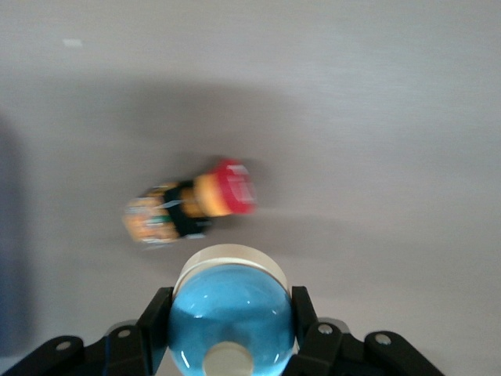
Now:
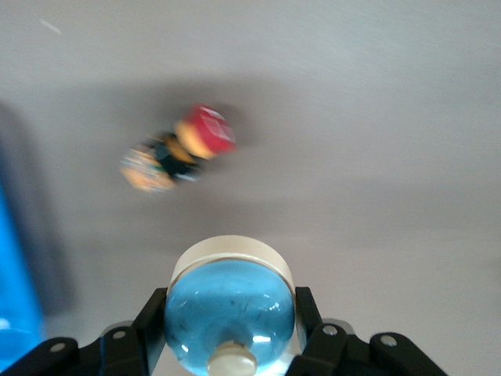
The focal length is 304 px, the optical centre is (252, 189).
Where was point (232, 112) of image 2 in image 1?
[257, 167]
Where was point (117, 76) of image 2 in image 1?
[135, 105]
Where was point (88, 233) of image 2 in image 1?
[66, 268]
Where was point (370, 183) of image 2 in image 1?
[389, 265]
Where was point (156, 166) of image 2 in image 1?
[163, 215]
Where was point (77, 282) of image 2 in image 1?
[41, 319]
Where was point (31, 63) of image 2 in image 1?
[41, 74]
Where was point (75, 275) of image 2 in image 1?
[40, 311]
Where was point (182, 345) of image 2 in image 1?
moved
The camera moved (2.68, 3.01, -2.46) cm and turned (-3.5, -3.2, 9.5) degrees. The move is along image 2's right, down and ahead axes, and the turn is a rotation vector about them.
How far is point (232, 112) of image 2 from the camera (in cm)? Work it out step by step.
Same point in image 1: (257, 167)
Lens distortion: small
Without the rotation = (257, 167) rotated by (3.5, 3.2, -9.5) degrees = (269, 146)
Shift in x = 269 − 232 = 37 px
Pixels from centre = 269 − 252 = 17 px
Depth = (focal length × move right − pixels from centre × move ahead) ÷ shift = (304 × 2.68 − 17 × (-2.46)) ÷ 37 = (814.72 − (-41.82)) ÷ 37 = 856.54 ÷ 37 = 23.1 cm
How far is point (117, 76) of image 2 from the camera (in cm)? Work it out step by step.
Same point in image 1: (135, 105)
Lens distortion: small
Without the rotation = (135, 105) rotated by (3.5, 3.2, -9.5) degrees = (139, 106)
Shift in y = 106 − 76 = 30 px
Pixels from centre = 106 − 189 = -83 px
Depth = (focal length × move down − pixels from centre × move ahead) ÷ shift = (304 × 3.01 − (-83) × (-2.46)) ÷ 30 = (915.04 − 204.18) ÷ 30 = 710.86 ÷ 30 = 23.7 cm
